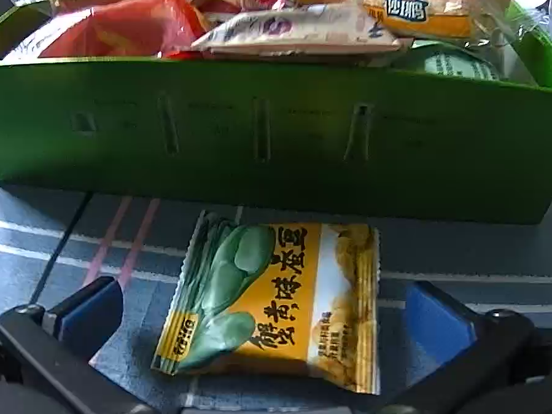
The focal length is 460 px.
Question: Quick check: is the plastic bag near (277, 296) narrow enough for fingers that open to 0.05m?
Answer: no

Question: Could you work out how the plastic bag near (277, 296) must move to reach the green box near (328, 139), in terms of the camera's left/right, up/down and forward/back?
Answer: right 0.018m, up 0.051m, forward 0.020m

